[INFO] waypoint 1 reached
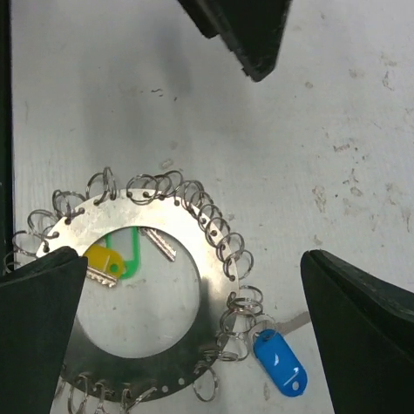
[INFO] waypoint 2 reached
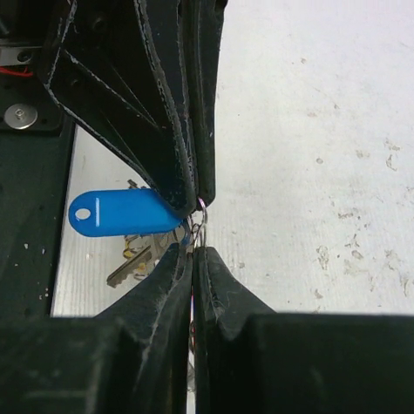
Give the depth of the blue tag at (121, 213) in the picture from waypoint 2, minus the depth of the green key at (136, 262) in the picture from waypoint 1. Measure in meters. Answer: -0.102 metres
